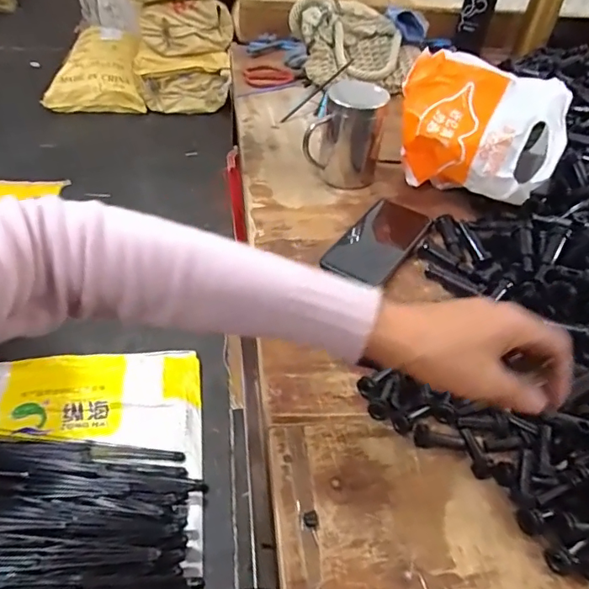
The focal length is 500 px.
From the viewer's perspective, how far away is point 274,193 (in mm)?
656

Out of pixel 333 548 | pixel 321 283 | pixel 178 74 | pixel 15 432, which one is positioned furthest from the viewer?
pixel 178 74

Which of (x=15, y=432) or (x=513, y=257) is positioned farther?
(x=15, y=432)

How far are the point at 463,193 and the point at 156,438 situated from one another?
87.6 cm

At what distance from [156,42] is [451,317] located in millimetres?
2149

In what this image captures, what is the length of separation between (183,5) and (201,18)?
0.276 feet

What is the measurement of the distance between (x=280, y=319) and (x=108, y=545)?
82.8 cm

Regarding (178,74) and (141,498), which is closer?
(141,498)

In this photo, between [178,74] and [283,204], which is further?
[178,74]

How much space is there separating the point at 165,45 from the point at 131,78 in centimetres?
22.0

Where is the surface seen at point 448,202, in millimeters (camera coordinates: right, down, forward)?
(203, -123, 667)

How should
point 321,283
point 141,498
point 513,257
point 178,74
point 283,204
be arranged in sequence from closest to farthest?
point 321,283, point 513,257, point 283,204, point 141,498, point 178,74

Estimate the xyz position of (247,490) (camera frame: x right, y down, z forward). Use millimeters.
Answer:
(-98, 403, 1063)

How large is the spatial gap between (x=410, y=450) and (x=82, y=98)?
2212mm

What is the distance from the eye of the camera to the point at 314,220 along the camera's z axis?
0.620m

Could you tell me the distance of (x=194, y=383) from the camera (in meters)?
1.274

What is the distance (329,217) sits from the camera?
625 millimetres

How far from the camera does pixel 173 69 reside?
2.105 metres

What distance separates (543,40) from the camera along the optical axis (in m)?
0.997

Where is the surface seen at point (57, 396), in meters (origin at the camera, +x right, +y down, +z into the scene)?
(-0.575, 0.247, 1.211)

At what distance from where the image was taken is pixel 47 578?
90.2 centimetres

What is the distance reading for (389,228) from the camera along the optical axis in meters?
0.725

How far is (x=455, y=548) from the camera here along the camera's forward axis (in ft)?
1.212
